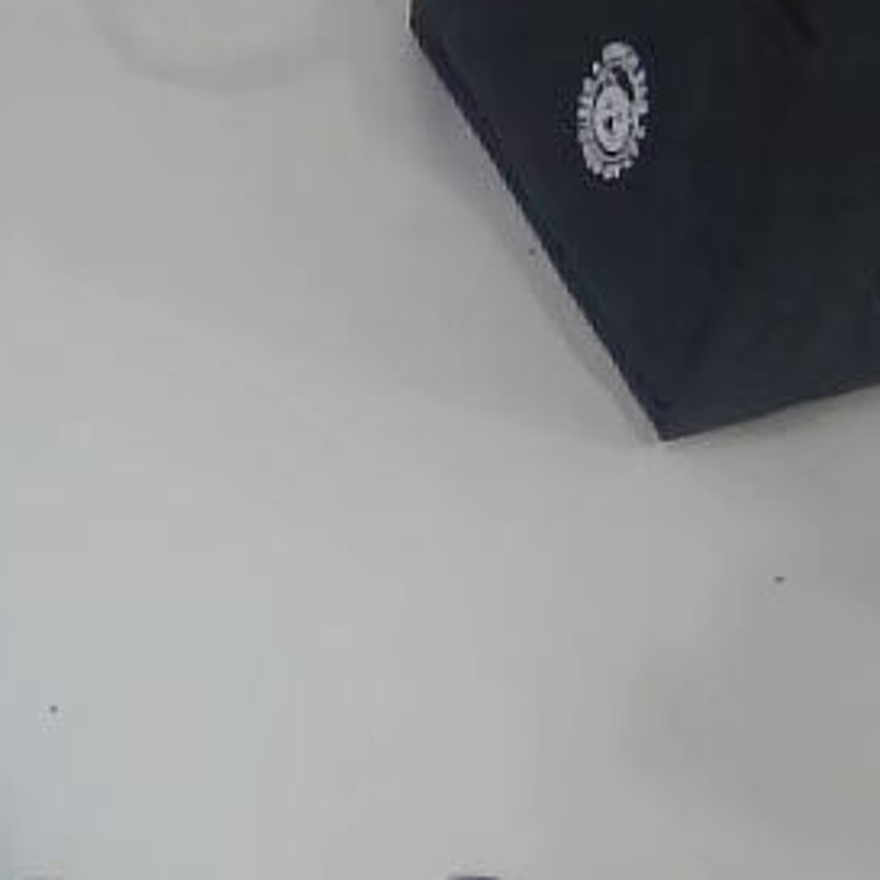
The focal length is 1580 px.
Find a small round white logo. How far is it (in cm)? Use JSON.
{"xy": [617, 88], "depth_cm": 42.4}
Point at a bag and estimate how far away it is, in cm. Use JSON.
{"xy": [788, 98], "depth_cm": 36.5}
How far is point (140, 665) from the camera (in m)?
0.428
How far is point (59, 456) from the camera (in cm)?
47.7
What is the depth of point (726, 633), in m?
0.411
